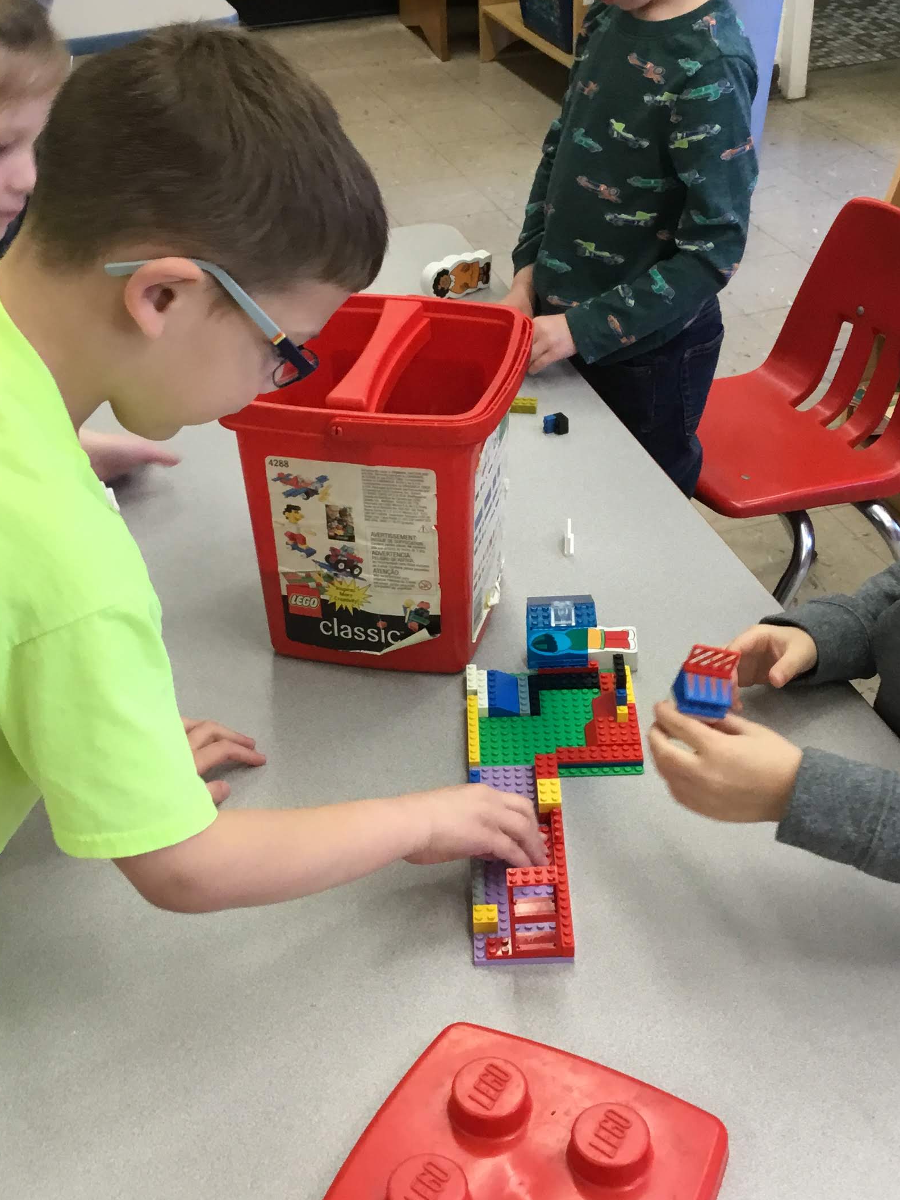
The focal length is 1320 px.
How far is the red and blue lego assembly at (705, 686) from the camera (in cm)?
98.4
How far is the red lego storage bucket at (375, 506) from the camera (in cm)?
107.2
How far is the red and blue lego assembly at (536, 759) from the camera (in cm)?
104.0
